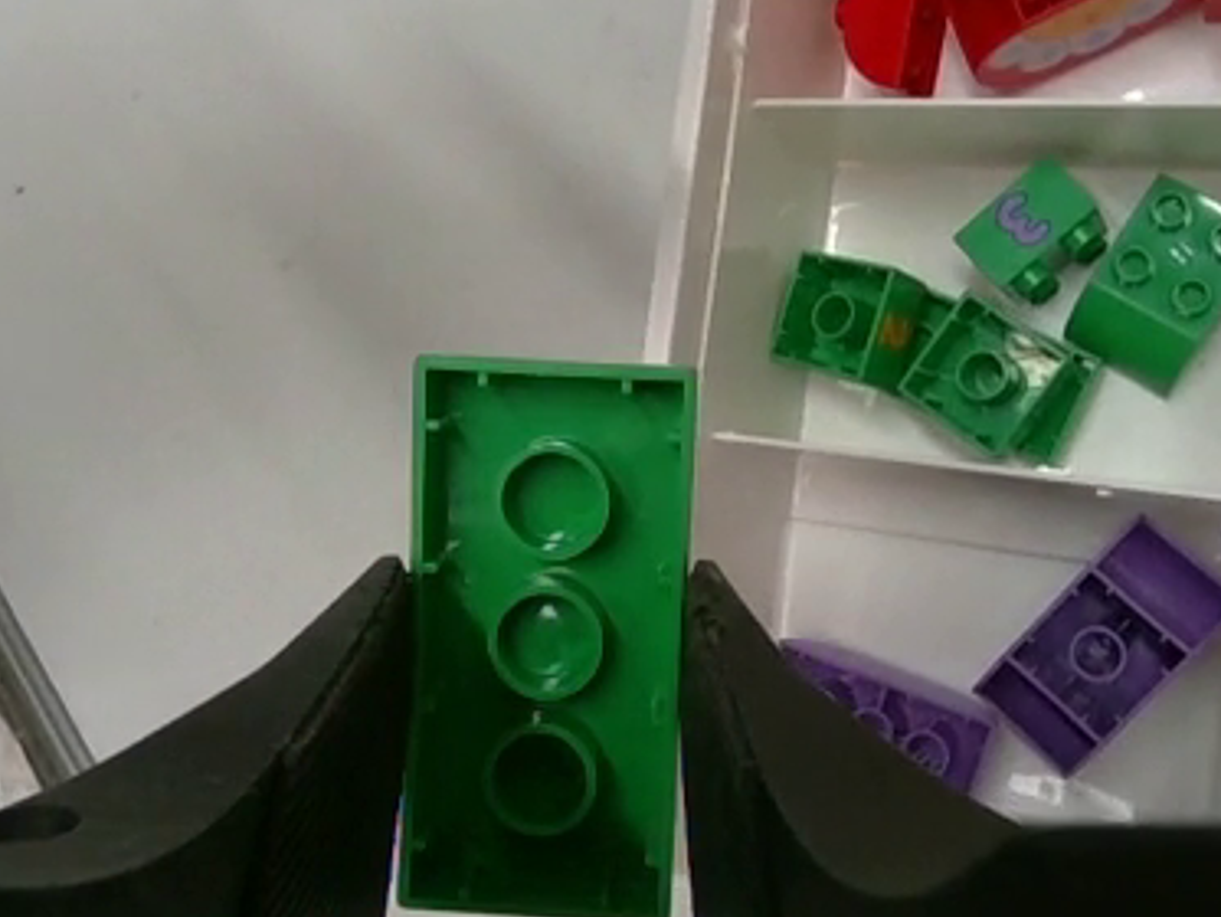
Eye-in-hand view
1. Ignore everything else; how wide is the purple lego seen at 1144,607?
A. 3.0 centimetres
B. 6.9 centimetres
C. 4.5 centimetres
A
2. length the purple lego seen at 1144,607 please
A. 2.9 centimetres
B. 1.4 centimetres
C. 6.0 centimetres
C
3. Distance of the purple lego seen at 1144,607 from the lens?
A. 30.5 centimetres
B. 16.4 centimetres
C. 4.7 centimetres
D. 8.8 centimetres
A
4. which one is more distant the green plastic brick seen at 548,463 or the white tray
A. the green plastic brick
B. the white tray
B
